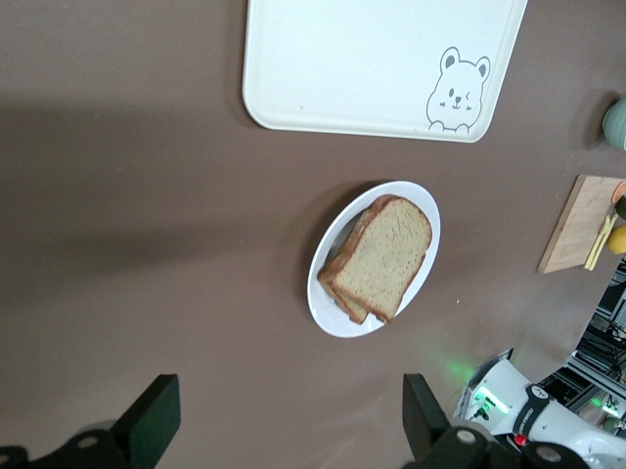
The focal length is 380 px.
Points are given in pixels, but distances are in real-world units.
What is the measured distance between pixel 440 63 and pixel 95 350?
1.597 feet

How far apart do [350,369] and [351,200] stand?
0.29m

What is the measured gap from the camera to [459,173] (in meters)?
0.56

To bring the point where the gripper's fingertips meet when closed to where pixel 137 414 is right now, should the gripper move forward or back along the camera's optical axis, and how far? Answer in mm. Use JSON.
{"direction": "back", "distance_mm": 46}

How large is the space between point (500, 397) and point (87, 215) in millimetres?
958

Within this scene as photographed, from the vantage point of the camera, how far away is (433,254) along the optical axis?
586 mm

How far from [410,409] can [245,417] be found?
1.415 feet

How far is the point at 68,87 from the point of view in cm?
26.6

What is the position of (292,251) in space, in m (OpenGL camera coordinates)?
(-0.027, -0.015, -0.441)

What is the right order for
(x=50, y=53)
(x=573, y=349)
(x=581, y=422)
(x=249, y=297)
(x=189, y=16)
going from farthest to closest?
1. (x=573, y=349)
2. (x=581, y=422)
3. (x=249, y=297)
4. (x=189, y=16)
5. (x=50, y=53)

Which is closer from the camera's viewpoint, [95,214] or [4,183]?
[4,183]

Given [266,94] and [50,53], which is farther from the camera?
[266,94]

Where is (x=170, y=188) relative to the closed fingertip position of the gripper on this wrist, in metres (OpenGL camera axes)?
(-0.118, 0.107, -0.169)

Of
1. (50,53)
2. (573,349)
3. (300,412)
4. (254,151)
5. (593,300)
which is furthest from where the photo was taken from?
(573,349)

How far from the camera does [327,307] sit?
48.7 centimetres

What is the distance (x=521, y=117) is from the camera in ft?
1.96

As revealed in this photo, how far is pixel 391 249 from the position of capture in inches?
17.98

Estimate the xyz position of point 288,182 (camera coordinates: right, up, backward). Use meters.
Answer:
(-0.030, 0.060, -0.400)

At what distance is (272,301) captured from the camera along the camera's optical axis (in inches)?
17.83

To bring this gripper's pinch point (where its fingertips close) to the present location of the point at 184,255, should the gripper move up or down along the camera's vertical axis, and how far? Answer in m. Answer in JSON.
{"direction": "up", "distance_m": 0.046}

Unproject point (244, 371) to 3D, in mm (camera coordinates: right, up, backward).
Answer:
(-90, -166, -471)

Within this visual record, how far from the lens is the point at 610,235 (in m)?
1.03

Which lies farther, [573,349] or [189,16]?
[573,349]

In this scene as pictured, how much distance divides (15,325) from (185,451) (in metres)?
0.27

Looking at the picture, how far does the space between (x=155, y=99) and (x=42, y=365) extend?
0.25 meters

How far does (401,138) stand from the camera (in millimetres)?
468

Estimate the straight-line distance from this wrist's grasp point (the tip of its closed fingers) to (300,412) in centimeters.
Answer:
45.5
